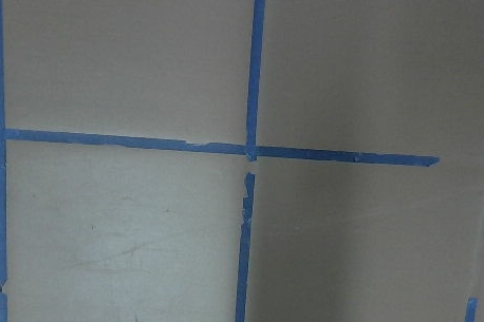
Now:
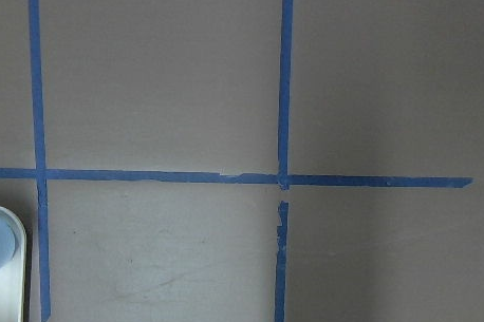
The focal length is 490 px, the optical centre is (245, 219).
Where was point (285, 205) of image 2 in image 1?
[252, 177]
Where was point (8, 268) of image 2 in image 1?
out of view
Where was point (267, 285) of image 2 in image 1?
[231, 257]
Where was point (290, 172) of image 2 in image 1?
[258, 143]
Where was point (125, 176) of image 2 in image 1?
[88, 140]
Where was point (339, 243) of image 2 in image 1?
[305, 217]
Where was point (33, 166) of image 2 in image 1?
out of view
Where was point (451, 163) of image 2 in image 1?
[419, 141]
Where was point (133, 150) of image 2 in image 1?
[97, 113]
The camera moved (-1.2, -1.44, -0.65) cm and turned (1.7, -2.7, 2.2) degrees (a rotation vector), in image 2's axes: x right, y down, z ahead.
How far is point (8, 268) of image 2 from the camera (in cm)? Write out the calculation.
In image 1: out of view, so can't triangulate
Depth by eye ≈ 49.6 cm
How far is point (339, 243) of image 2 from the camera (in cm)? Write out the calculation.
In image 1: (305, 217)
Lens distortion: small
With the camera's turn undone = (305, 217) rotated by (-1.7, 2.7, -2.2) degrees = (329, 229)
Shift in y = 229 - 243 = -14 px
Pixels from centre = 229 - 219 = 10 px
Depth = (focal length · move down - pixels from centre · move ahead) / shift = (490 · (-1.44) - 10 · (-0.65)) / (-14) = (-705.6 - (-6.5)) / (-14) = -699.1 / (-14) = 49.9 cm
